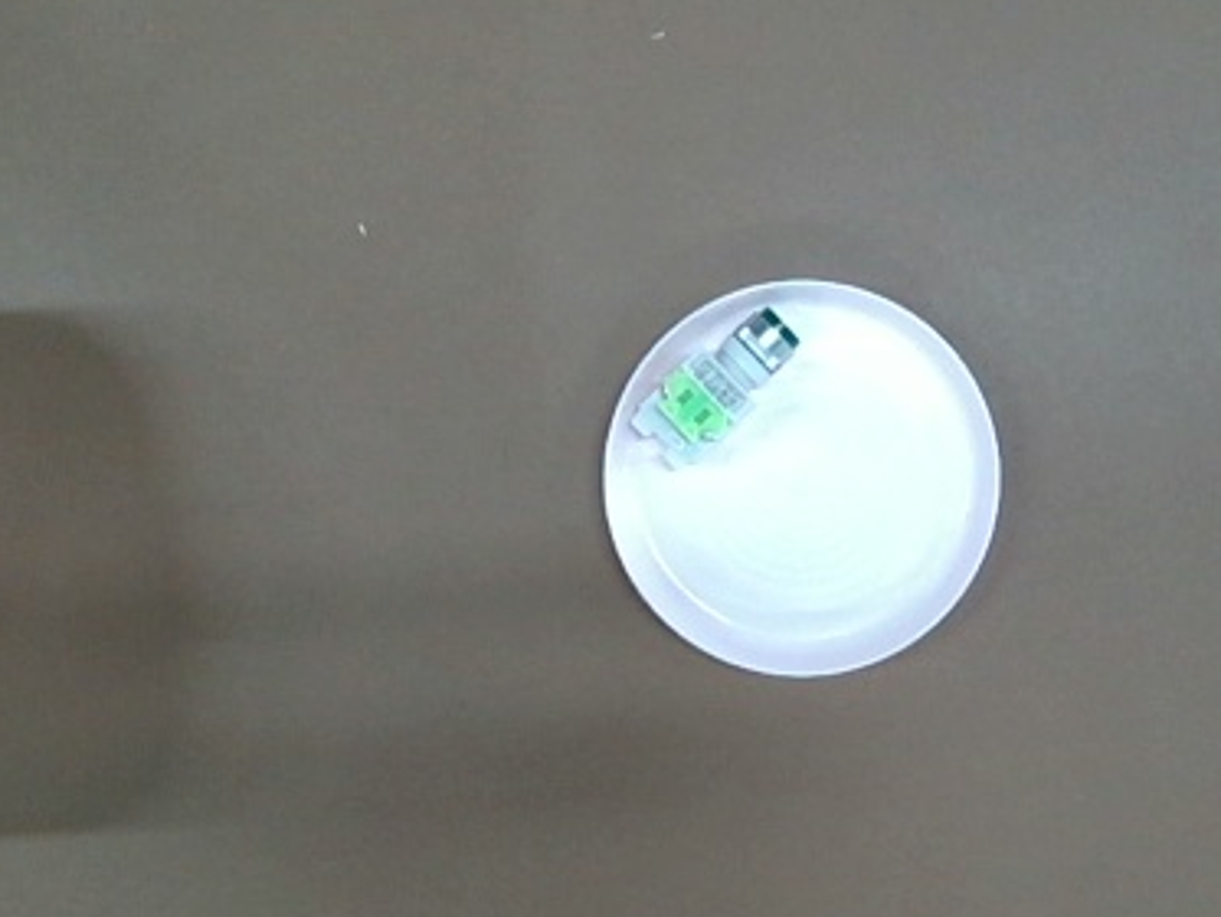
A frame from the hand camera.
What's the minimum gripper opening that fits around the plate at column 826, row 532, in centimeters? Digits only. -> 18.6
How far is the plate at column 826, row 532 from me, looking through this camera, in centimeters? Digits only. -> 60.6
